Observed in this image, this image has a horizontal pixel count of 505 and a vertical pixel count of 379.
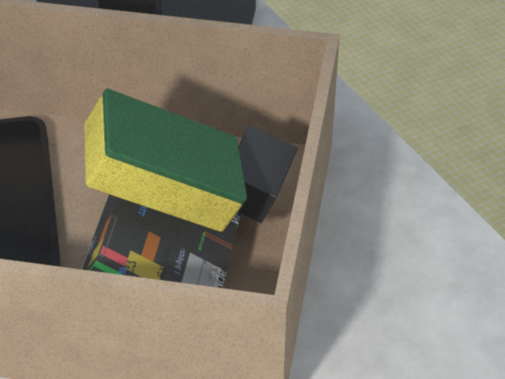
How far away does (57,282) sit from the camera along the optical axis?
798 millimetres

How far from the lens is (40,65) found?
1056 mm

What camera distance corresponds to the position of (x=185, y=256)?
2.947 ft

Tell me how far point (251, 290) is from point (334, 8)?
1.971 m

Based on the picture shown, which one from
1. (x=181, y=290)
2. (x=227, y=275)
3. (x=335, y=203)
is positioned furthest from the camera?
(x=335, y=203)

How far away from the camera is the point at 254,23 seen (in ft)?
3.950

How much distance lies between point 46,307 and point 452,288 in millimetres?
326

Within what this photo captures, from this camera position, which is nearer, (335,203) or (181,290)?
(181,290)

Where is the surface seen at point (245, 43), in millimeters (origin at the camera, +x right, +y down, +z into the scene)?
(-6, -121, 1002)

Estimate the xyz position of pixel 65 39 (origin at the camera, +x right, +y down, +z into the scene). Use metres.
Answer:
(-0.161, -0.129, 1.031)

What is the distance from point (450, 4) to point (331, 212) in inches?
76.43

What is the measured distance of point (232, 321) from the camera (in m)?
0.795

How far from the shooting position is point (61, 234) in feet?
3.231

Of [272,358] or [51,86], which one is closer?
[272,358]

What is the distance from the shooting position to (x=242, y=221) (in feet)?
3.273

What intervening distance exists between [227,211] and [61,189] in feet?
0.697

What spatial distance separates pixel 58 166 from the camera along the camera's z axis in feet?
3.425

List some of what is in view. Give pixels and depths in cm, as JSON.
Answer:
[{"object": "sponge", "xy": [163, 161], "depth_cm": 84.2}]
